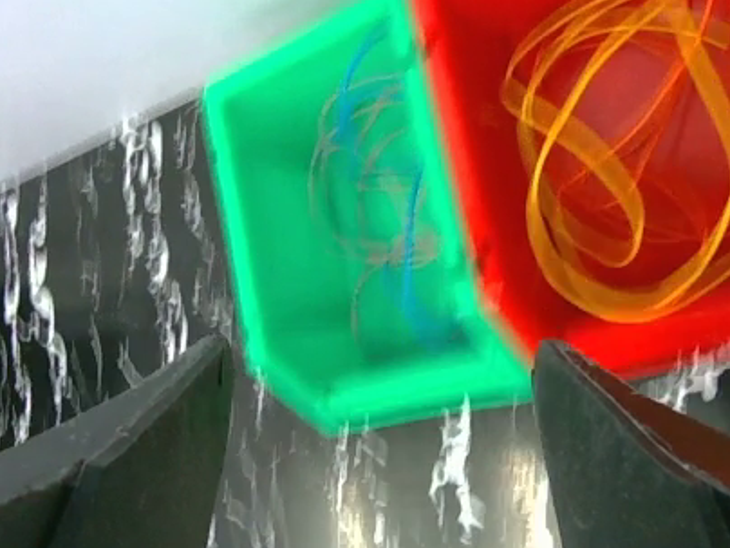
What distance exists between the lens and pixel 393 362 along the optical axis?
37.6 cm

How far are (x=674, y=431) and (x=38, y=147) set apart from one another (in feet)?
1.669

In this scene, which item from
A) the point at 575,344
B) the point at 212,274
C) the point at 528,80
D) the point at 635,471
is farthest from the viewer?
the point at 212,274

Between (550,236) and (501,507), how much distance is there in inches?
5.54

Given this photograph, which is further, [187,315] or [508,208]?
[187,315]

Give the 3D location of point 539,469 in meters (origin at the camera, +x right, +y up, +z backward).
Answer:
(0.083, -0.093, -0.335)

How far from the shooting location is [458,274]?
0.891 ft

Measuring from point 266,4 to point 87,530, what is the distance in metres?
0.332

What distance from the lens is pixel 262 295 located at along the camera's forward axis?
0.336 metres

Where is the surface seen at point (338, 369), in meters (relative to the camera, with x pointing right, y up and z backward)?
(-0.013, -0.049, -0.363)

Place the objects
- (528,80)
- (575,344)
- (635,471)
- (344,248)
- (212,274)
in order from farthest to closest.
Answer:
(212,274), (344,248), (528,80), (575,344), (635,471)

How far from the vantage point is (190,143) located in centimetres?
46.8

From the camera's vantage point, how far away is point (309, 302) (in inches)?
14.28

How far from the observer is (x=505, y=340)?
0.908ft

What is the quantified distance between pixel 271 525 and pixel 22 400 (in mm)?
266

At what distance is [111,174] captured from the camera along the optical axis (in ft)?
1.684

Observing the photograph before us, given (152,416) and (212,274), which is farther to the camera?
(212,274)

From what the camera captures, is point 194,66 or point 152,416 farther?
point 194,66

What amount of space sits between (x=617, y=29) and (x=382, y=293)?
0.566 feet

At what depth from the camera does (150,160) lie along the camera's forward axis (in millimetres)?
490

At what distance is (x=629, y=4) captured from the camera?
0.297 metres

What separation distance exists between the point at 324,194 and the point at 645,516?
322 millimetres

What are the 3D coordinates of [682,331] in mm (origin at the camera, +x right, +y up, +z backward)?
(118, -21, -259)
